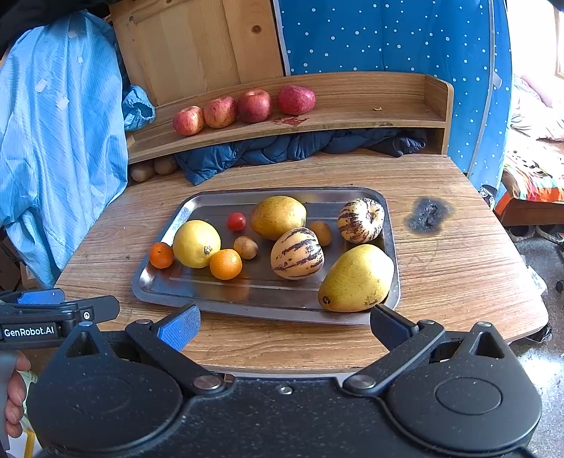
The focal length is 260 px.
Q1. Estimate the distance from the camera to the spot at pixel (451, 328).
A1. The depth is 20.2 cm.

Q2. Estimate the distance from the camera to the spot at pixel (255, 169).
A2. The depth is 46.2 cm.

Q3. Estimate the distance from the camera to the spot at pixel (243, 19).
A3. The depth is 36.2 cm.

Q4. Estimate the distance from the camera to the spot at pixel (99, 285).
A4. The depth is 31.3 cm.

